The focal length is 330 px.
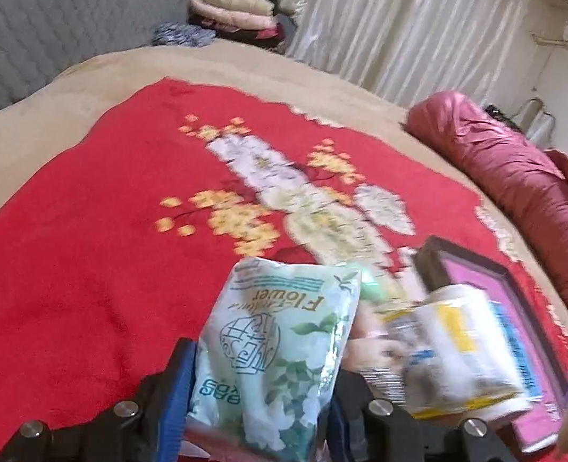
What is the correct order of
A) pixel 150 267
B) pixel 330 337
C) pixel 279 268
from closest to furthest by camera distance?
pixel 330 337 < pixel 279 268 < pixel 150 267

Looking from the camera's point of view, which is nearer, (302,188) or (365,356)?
(365,356)

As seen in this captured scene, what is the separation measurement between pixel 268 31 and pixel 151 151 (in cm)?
169.1

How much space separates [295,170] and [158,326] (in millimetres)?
348

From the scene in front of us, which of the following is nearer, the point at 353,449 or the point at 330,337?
the point at 353,449

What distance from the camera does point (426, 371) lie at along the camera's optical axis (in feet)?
0.576

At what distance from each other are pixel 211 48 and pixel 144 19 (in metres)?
0.344

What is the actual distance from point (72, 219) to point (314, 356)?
24.7 cm

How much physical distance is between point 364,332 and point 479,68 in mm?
3490

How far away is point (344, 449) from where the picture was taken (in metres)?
0.063

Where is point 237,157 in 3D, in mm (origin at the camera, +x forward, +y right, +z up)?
(455, -64, 106)

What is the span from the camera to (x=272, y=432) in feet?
0.246

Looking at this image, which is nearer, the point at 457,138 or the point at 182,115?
the point at 182,115

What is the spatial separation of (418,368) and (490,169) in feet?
3.537

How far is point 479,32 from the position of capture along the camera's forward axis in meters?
2.303

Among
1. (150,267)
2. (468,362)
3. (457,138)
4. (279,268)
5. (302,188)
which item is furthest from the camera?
(457,138)

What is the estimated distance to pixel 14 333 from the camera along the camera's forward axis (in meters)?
0.144

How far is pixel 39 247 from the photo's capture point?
0.661 ft

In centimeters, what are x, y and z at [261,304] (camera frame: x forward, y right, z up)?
(10.7, -0.7, -2.4)

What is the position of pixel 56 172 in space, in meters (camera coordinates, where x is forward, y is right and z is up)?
(0.275, -0.232, 0.067)

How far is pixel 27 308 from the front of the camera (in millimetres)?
161

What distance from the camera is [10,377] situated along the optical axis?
124mm

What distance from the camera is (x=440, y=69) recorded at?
2606 millimetres
